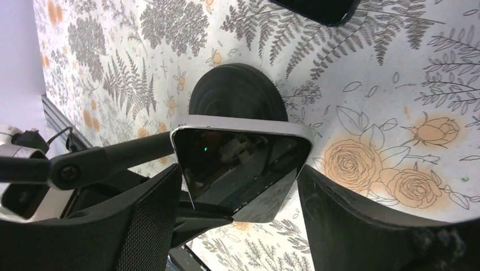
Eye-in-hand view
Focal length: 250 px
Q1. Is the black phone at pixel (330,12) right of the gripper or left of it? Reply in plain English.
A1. Hmm, right.

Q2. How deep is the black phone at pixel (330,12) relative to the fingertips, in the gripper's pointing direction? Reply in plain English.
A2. It's 8.3 centimetres.

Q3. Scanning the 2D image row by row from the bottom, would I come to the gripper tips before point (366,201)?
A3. No.

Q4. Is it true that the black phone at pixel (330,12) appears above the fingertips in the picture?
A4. Yes.

